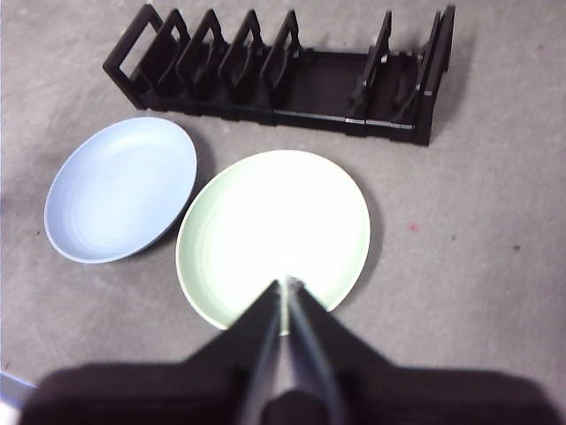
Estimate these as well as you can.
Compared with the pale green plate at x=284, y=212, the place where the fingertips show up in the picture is lower.
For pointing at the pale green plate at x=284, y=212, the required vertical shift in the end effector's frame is down.
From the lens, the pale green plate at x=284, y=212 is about 432mm away.
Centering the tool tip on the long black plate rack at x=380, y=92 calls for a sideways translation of 105mm to the right.
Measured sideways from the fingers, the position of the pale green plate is 6mm to the left.
